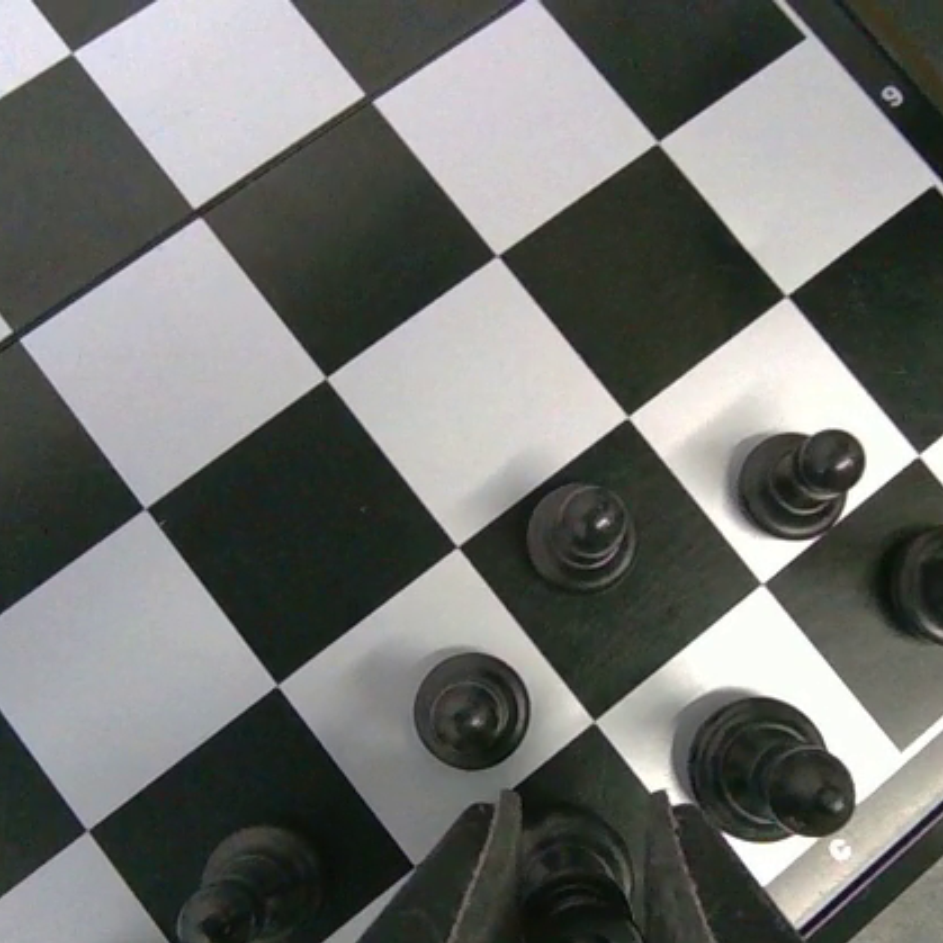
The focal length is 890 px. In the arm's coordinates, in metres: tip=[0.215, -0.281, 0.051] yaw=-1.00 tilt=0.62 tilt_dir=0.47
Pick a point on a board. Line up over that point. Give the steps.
Board: at (196, 403)
Going straight down, the gripper lands at: (578, 824)
Offset right in the image: about -0.055 m
Offset up in the image: about 0.057 m
Image right, in the arm's axes = (cos(yaw), sin(yaw)) = (cos(-1.00), sin(-1.00)) = (0.540, -0.841)
Image up, in the arm's axes = (-sin(yaw), cos(yaw)) = (0.841, 0.540)
Move = offset right * image right + offset up * image up = -0.055 * (0.540, -0.841) + 0.057 * (0.841, 0.540) = (0.018, 0.077) m
Target = tip + move = (0.215, -0.281) + (0.018, 0.077) = (0.233, -0.204) m
Length of the move = sqrt(0.018^2 + 0.077^2) = 0.079 m
Lined up before moving (within 0.02 m)? 0.079 >= 0.02, so no
